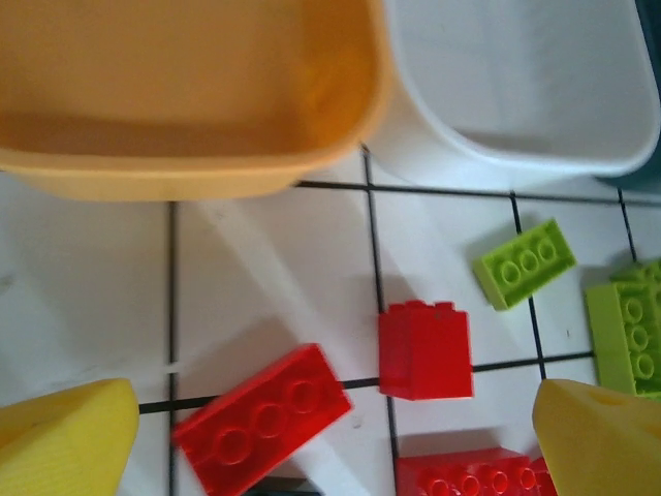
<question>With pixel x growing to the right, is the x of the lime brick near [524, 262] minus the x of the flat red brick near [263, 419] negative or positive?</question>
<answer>positive</answer>
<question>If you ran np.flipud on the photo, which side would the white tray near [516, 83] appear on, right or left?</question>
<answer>right</answer>
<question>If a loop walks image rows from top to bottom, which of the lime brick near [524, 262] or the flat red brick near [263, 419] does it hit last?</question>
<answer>the flat red brick</answer>
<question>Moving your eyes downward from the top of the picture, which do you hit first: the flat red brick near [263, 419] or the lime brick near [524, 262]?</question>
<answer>the lime brick</answer>
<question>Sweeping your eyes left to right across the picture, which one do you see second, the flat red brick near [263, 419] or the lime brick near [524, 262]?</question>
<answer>the lime brick</answer>
